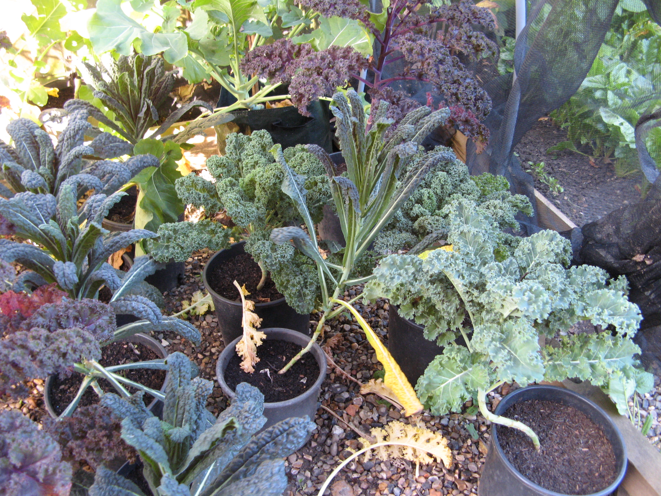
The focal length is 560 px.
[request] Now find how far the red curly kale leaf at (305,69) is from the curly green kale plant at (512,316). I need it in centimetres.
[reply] Approximately 78.7 centimetres.
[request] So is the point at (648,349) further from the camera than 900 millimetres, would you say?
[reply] Yes.
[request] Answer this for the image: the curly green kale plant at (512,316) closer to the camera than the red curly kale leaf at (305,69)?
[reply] Yes.
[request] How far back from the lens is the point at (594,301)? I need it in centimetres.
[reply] Approximately 104.3 centimetres.
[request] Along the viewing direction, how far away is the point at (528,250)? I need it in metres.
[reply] Approximately 1.119 metres.
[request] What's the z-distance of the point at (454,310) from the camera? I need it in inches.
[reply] Approximately 42.4 inches.
